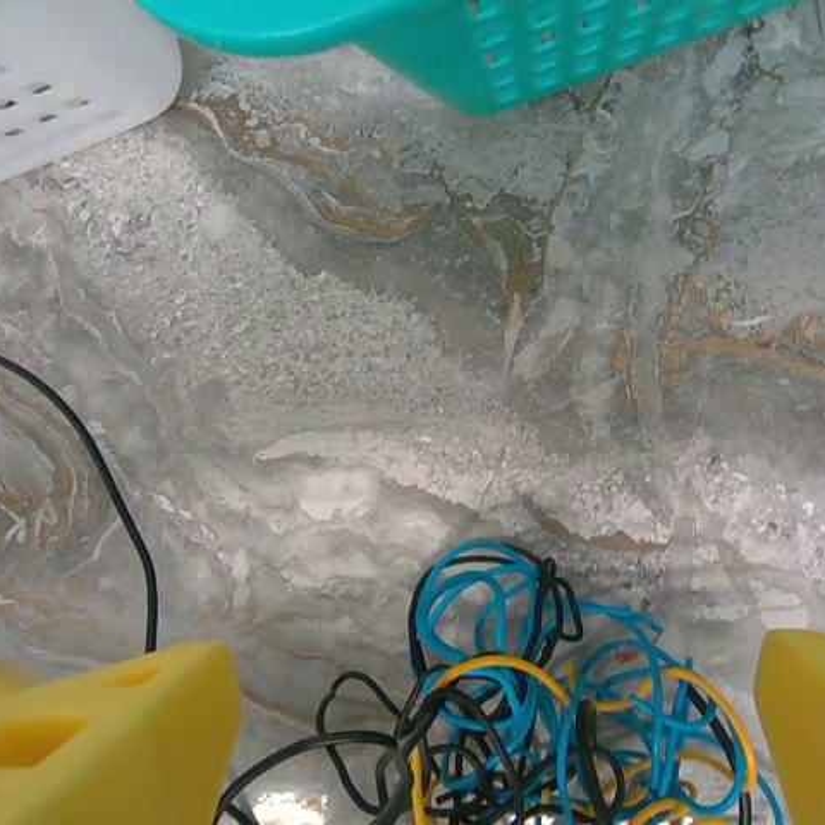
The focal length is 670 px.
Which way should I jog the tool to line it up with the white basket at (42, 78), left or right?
left
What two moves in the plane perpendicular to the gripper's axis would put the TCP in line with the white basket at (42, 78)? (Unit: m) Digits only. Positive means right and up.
[-0.108, 0.077]
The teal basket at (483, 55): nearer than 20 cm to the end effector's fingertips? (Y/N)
Y.
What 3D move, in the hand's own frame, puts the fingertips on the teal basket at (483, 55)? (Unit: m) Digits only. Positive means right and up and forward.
[-0.002, 0.080, 0.093]
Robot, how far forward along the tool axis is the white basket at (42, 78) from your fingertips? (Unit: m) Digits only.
0.110
